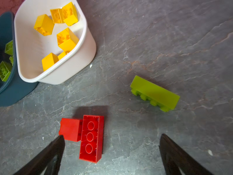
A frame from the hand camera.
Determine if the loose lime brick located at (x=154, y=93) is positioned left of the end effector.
No
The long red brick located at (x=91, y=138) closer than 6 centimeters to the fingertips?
No
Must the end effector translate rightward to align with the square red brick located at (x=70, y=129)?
No
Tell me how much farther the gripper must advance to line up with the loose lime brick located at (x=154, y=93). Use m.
~0.056 meters
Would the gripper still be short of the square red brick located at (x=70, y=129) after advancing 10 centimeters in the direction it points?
No
